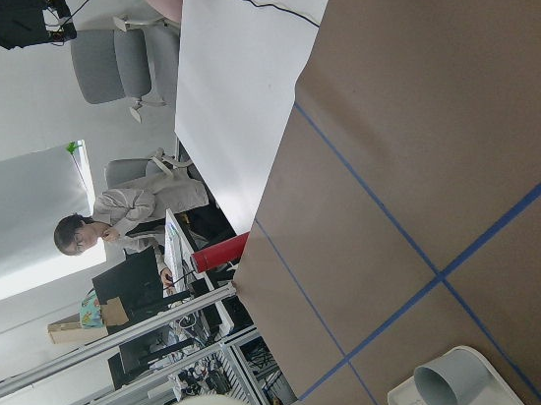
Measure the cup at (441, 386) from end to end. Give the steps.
Physical size ≈ 9.8 cm
Edges: (425, 403), (473, 355)
Apparent size = √((473 − 425)² + (403 − 355)²) = 68 px
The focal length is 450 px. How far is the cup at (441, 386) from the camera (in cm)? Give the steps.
Depth = focal length × physical size / apparent size = 450 × 9.8 / 68 = 64.9 cm
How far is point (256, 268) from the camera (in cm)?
128.9
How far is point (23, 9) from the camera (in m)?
1.109
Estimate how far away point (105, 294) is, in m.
2.119
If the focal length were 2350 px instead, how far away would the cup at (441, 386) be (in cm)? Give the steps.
Depth = focal length × physical size / apparent size = 2350 × 9.8 / 68 = 338.7 cm
